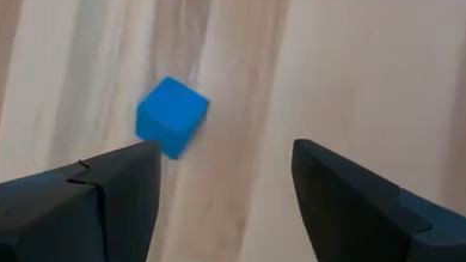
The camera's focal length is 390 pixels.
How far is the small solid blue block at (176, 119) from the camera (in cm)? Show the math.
Real size ≈ 3.4 cm
Endpoints: (144, 98), (194, 132)
Size in pixels = √((194 − 144)² + (132 − 98)²) = 60 px
Depth = focal length × real size ÷ size in pixels = 390 × 3.4 ÷ 60 = 22.1 cm
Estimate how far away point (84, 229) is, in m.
0.062
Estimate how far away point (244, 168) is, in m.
0.216
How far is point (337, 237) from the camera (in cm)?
8.0
